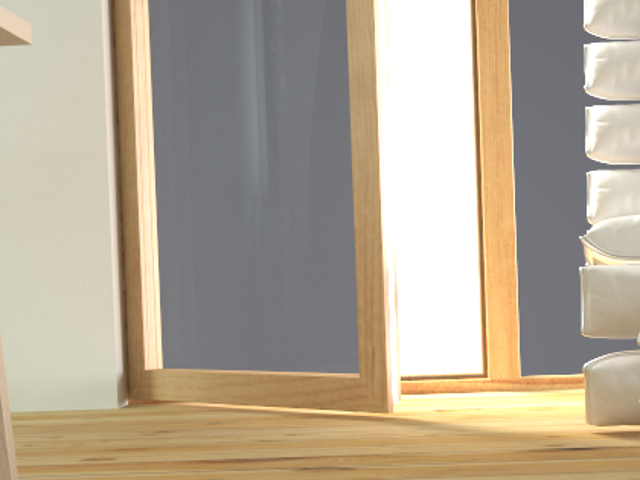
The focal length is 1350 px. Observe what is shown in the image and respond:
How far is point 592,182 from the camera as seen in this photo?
2.98 meters

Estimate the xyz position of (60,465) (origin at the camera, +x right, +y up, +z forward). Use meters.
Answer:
(-0.43, -0.37, 2.23)

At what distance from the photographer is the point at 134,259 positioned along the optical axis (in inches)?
136

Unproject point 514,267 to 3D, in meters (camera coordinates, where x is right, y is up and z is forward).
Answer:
(0.50, -0.07, 3.44)

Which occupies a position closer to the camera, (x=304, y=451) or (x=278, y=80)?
(x=304, y=451)

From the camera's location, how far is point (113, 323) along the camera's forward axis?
3361mm

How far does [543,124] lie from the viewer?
137 inches

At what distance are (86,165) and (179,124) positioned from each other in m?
0.26

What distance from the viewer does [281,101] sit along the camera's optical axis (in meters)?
3.05

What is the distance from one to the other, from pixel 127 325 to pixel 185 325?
24 cm

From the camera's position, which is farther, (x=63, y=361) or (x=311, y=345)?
(x=63, y=361)

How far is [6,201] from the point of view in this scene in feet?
11.1

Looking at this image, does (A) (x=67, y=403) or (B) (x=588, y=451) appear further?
(A) (x=67, y=403)

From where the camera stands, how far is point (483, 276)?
3.49 meters

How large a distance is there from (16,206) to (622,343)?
1.57m

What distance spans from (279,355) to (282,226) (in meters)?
0.29

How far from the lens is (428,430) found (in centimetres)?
256

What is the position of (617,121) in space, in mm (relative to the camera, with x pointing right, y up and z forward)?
(659, 262, 2991)

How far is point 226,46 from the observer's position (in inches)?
126

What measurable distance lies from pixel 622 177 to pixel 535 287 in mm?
586

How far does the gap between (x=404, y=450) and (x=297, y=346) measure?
78 centimetres

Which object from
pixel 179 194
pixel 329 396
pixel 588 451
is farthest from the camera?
pixel 179 194

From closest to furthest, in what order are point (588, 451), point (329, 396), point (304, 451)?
point (588, 451) < point (304, 451) < point (329, 396)
